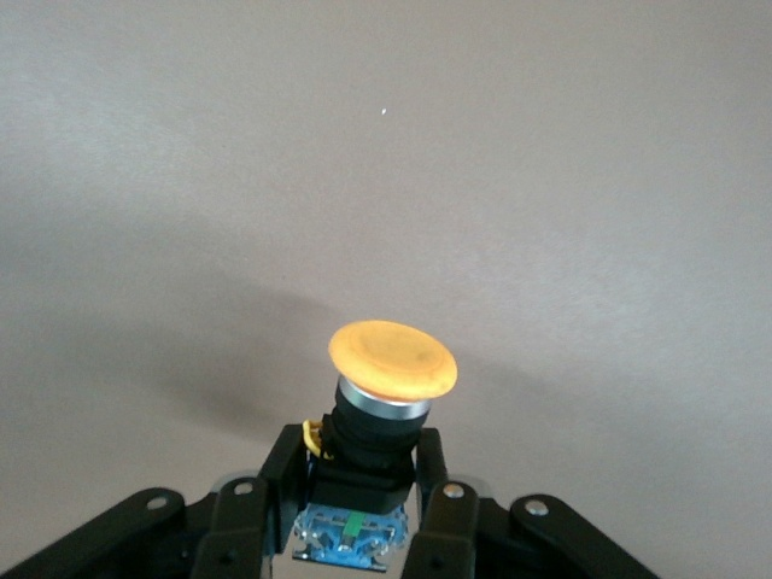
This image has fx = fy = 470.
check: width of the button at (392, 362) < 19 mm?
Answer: No
